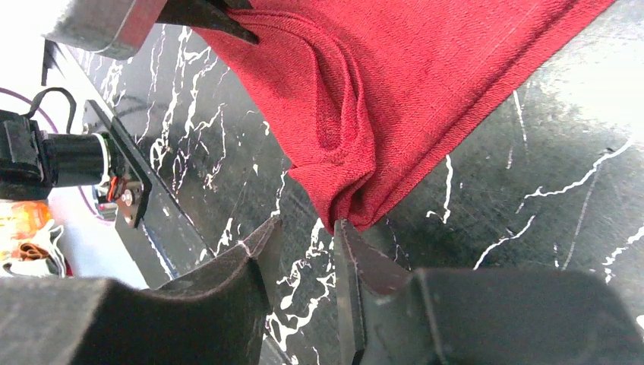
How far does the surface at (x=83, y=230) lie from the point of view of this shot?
around 0.515 m
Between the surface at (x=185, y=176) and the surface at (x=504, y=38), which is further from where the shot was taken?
the surface at (x=185, y=176)
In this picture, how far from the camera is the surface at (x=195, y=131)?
around 0.290 m
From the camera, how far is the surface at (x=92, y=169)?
around 0.380 m
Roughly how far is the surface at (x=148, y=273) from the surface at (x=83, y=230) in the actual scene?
around 0.229 m
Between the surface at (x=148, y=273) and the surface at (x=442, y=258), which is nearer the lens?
the surface at (x=442, y=258)
